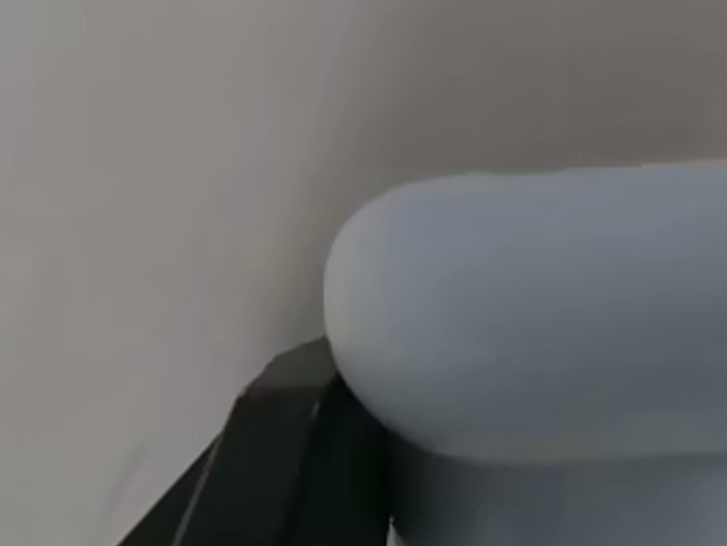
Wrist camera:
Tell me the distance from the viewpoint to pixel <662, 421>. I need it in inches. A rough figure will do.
Approx. 3 in.
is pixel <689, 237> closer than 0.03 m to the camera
No.
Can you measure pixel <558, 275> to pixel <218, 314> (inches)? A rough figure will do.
Approx. 2 in.
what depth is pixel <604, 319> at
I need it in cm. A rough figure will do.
Approx. 7 cm.
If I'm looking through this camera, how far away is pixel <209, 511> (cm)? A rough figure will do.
Approx. 7 cm.
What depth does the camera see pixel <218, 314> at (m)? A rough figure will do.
Approx. 0.11 m.
